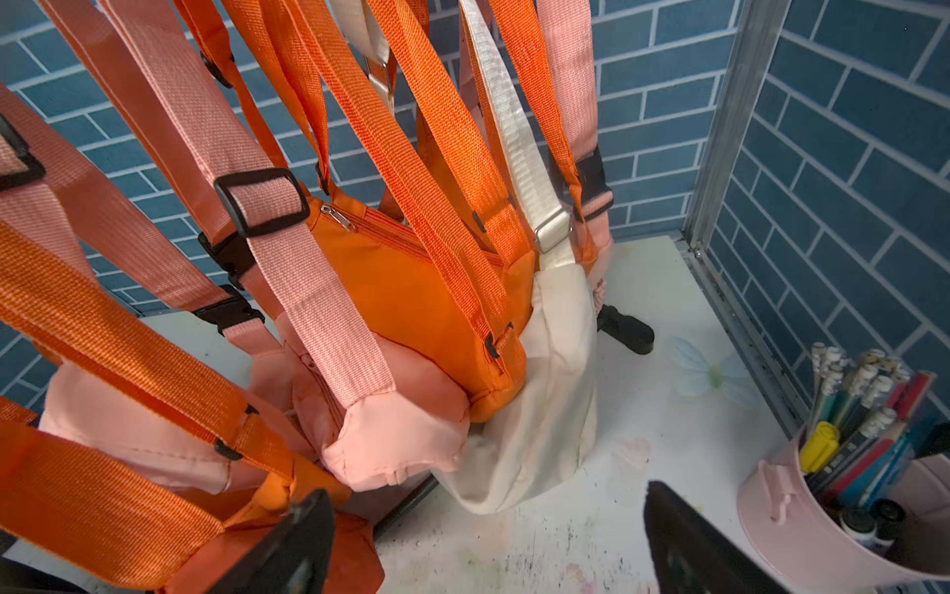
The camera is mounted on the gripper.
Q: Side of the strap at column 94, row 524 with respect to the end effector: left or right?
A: left
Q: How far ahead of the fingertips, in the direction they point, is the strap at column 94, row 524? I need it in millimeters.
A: 33 millimeters
